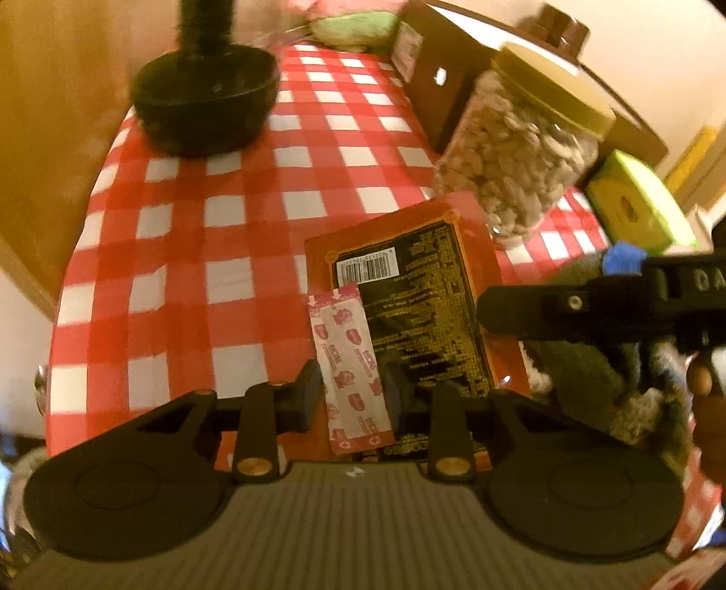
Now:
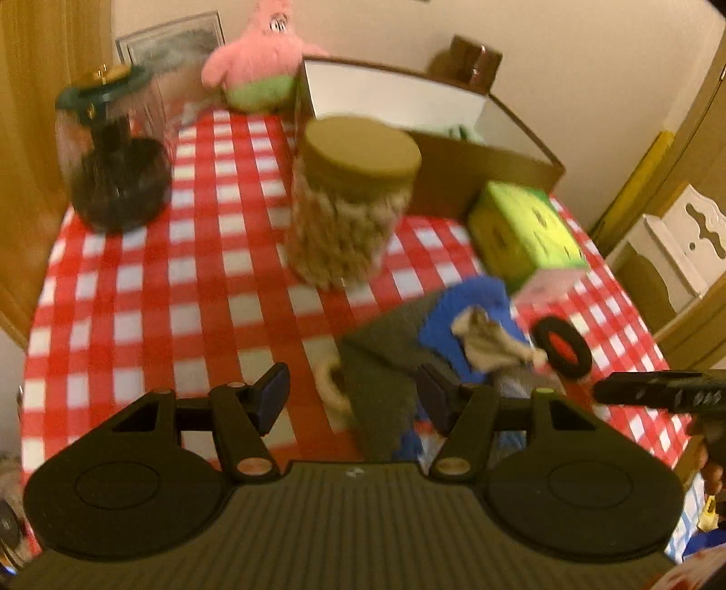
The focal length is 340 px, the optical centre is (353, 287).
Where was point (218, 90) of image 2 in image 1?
[304, 18]
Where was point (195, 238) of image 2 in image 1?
[313, 168]
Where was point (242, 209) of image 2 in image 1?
[365, 142]
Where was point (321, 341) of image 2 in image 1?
hidden
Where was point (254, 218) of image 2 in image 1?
[384, 154]
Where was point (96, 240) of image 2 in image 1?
[165, 165]
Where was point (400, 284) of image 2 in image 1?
[549, 247]
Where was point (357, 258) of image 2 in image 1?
[536, 208]
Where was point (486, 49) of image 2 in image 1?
[576, 20]
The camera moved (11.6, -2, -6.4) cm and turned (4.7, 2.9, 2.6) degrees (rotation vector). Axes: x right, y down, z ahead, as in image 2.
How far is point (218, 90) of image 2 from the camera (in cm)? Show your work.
Same point in image 1: (304, 18)
Lens distortion: too large to triangulate
Estimated depth ≈ 46.8 cm
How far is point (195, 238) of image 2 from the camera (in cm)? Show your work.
Same point in image 1: (313, 168)
Lens distortion: too large to triangulate
Estimated depth ≈ 32.4 cm
